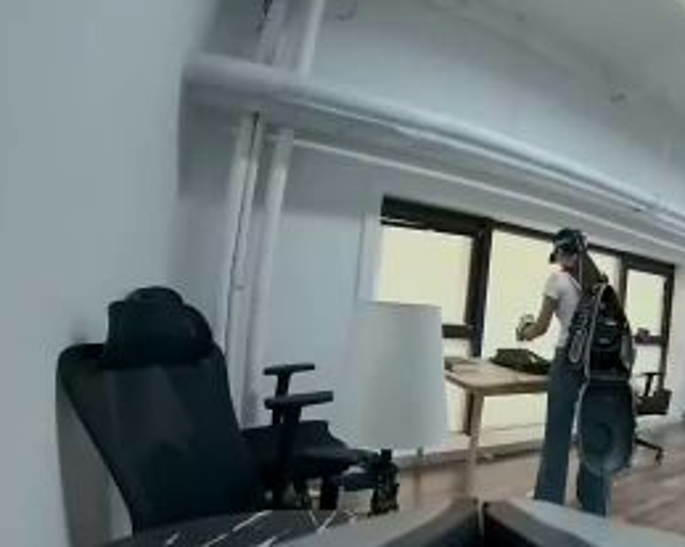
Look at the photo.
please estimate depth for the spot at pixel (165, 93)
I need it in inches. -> 64.3 in
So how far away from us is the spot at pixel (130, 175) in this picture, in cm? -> 141.9 cm
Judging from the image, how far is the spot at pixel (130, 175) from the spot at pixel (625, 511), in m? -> 2.886 m
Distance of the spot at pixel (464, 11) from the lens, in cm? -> 261.1 cm
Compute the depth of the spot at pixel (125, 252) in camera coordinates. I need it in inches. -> 57.9 in
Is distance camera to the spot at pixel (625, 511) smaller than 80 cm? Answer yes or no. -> No
